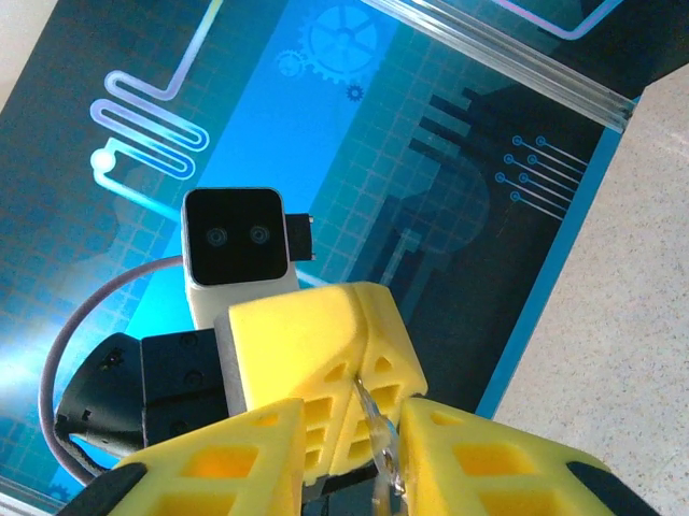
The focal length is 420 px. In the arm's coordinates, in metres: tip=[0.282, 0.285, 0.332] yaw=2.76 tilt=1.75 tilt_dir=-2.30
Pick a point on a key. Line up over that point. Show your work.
Key: at (383, 452)
Where the gripper would land: (371, 428)
Error right in the picture ≈ -0.002 m
Error up in the picture ≈ -0.004 m
Picture right, in the arm's axes = (cos(yaw), sin(yaw)) = (cos(2.76), sin(2.76)) = (-0.928, 0.372)
Picture up, in the arm's axes = (-sin(yaw), cos(yaw)) = (-0.372, -0.928)
Move = error right * picture right + error up * picture up = -0.002 * (-0.928, 0.372) + (-0.004) * (-0.372, -0.928) = (0.003, 0.003) m
Goal = tip + move = (0.282, 0.285) + (0.003, 0.003) = (0.285, 0.288) m
Length of the move = sqrt(0.003^2 + 0.003^2) = 0.004 m
Lined up to begin with (within 0.02 m)? 0.004 < 0.02, so yes
